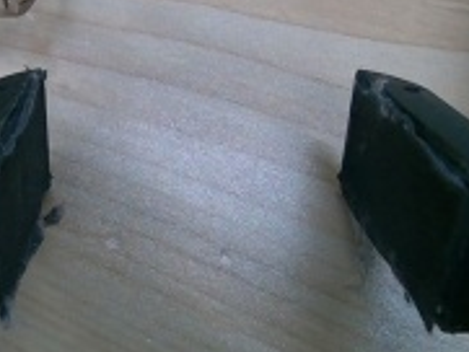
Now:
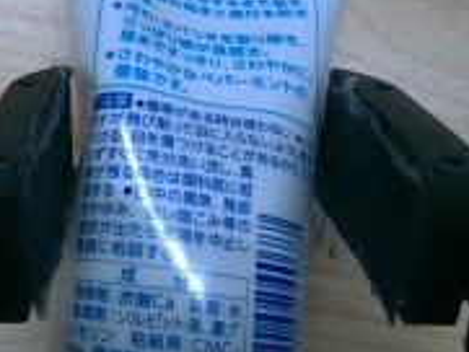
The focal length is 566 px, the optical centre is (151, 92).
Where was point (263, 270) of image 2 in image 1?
out of view
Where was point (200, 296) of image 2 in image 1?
out of view
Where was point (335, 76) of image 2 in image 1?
on the gripper
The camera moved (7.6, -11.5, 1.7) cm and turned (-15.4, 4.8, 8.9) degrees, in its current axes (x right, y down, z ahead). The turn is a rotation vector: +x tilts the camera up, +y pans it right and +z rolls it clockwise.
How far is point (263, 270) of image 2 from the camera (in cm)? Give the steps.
Match in image 1: out of view, so can't triangulate
Depth by eye ≈ 8.0 cm
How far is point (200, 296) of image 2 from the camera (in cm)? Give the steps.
Match in image 1: out of view, so can't triangulate
Depth by eye ≈ 7.6 cm
